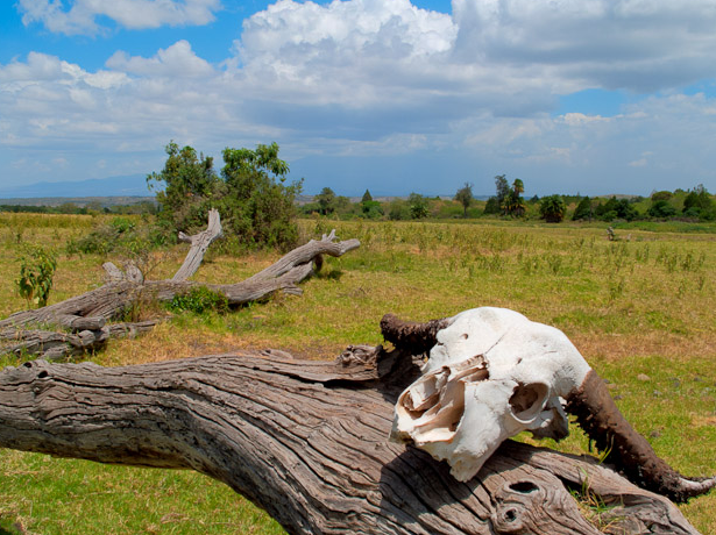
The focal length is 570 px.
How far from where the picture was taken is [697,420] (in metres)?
6.68

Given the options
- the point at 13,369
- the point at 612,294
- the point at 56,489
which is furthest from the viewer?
the point at 612,294

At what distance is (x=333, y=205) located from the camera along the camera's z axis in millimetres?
47759

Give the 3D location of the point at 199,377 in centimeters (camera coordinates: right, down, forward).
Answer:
(-79, 55, 283)

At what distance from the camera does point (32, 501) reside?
4.54m

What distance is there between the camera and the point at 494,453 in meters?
2.02

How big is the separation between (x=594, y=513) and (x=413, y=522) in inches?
23.0

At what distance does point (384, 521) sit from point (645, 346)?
909cm

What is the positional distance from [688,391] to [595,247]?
17.8 m

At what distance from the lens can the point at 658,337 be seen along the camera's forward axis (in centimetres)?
1008

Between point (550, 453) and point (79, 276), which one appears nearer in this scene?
point (550, 453)

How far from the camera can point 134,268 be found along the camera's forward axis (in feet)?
38.6

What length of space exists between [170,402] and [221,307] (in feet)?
26.4

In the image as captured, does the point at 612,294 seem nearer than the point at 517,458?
No

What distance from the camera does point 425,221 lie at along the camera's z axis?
4500cm

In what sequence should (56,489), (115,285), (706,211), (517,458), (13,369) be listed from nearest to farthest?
1. (517,458)
2. (13,369)
3. (56,489)
4. (115,285)
5. (706,211)

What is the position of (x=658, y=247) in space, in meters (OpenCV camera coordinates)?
(13.43, -0.90, 25.13)

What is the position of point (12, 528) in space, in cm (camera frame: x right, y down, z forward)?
(-255, 193, 418)

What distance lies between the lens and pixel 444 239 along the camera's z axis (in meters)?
24.5

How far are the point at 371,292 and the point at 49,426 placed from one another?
9966 mm

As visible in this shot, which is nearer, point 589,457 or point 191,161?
point 589,457

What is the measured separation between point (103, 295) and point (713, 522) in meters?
8.55

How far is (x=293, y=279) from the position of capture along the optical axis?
42.1 feet
